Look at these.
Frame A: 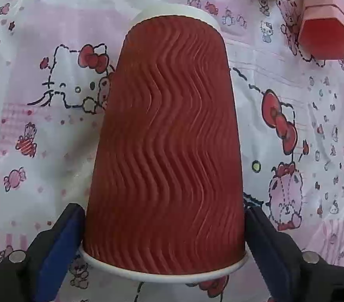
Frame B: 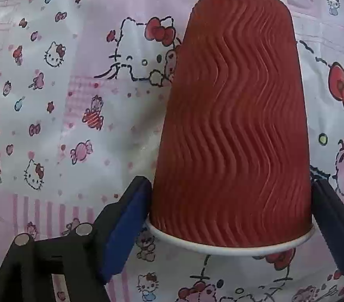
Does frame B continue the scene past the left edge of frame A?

Yes

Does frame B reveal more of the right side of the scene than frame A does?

No

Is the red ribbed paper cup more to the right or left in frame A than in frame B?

Left

